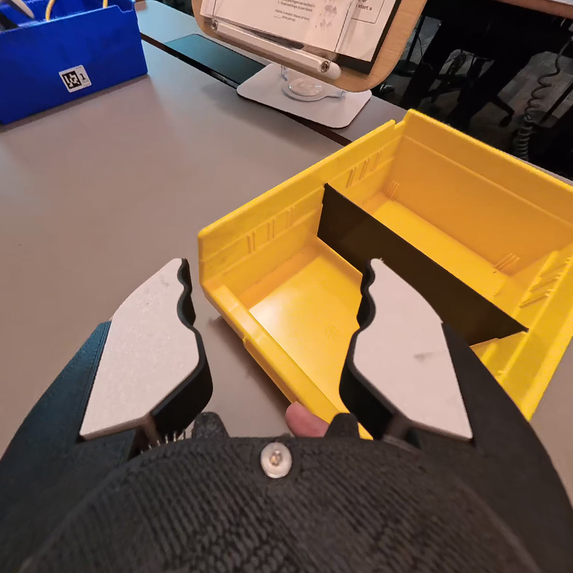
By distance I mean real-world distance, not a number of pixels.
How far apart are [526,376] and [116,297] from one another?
339mm

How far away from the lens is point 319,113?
456mm

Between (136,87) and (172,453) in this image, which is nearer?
(172,453)

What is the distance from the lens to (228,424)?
225mm

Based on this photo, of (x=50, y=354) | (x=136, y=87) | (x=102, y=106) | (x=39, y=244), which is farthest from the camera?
(x=136, y=87)

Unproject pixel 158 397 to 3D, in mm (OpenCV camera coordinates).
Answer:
(-31, 27, 65)

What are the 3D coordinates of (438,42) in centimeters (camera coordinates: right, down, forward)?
(79.9, -129.4, 138.0)

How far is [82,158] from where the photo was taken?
0.37m

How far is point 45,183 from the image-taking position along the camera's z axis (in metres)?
0.34

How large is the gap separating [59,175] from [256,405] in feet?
1.31

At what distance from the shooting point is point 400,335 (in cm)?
8.4

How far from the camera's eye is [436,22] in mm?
2384

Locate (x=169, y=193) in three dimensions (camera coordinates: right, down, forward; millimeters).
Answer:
(-158, -126, 346)

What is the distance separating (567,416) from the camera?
25.1cm

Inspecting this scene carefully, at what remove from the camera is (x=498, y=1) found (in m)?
0.99

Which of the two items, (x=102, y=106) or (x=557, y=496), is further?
(x=102, y=106)

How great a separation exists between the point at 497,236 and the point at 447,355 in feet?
0.98

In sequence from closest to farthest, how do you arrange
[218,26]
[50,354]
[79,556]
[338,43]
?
1. [79,556]
2. [50,354]
3. [338,43]
4. [218,26]

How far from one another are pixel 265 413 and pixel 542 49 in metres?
1.73

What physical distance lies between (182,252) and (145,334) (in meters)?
0.24

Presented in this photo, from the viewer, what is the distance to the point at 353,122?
0.46 m

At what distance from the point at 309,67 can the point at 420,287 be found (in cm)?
31.8

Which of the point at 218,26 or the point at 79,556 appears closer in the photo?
the point at 79,556
